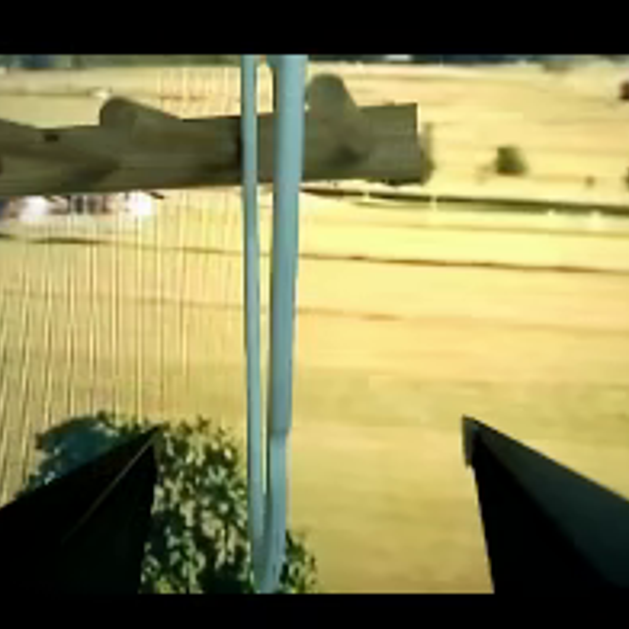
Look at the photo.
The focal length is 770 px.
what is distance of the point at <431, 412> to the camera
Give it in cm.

24.4

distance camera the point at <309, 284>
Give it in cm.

24.4

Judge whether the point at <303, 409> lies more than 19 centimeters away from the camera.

yes

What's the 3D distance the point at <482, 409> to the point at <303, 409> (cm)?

5.7

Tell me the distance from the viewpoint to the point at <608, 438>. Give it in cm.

23.7

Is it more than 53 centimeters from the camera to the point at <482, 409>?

no

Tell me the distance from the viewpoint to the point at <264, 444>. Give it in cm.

25.3

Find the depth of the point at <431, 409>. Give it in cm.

24.3

